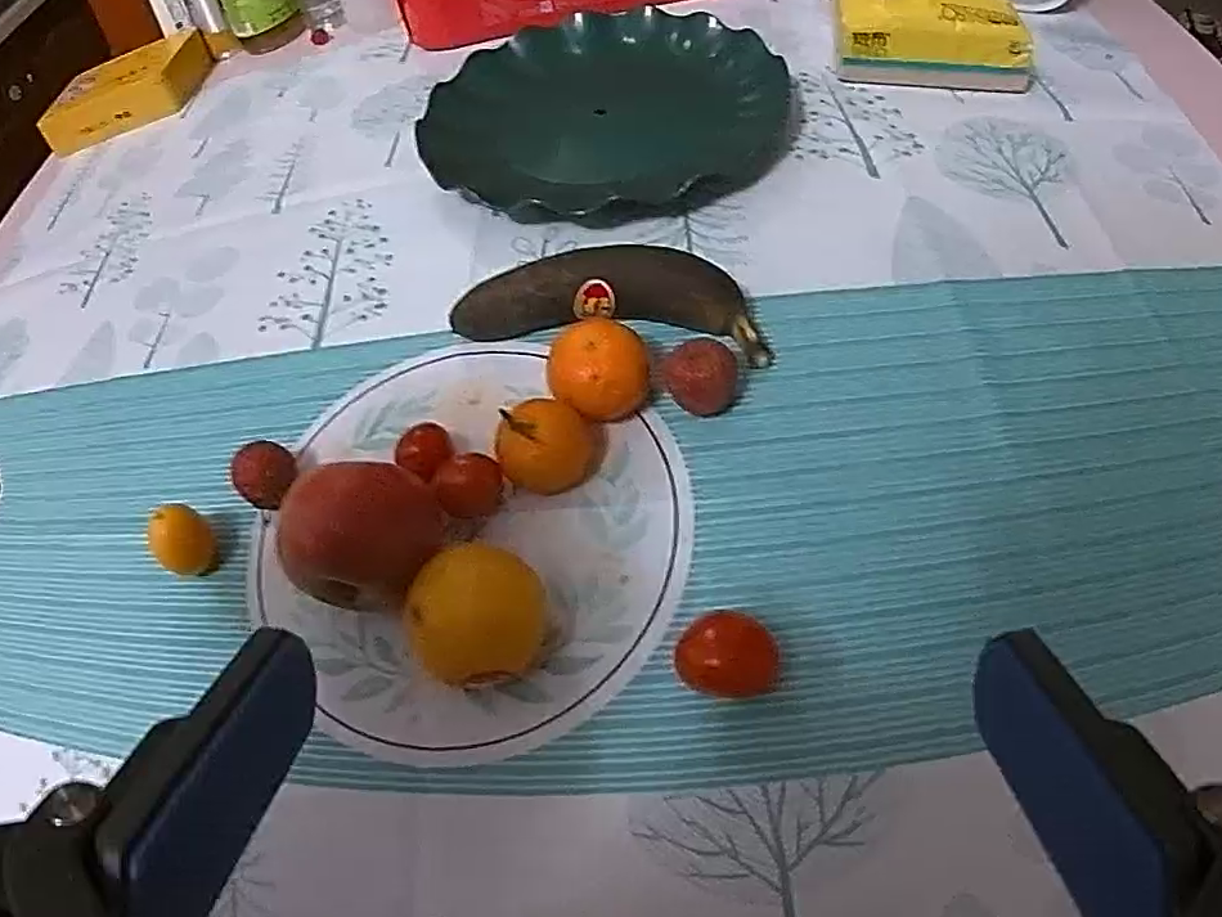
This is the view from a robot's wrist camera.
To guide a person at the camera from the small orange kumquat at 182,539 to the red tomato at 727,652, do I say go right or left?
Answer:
right
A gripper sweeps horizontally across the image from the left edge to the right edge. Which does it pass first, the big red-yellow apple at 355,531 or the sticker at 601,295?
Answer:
the big red-yellow apple
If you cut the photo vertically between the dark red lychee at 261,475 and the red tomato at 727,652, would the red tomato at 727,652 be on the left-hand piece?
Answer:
no
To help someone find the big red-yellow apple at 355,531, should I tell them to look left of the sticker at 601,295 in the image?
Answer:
yes
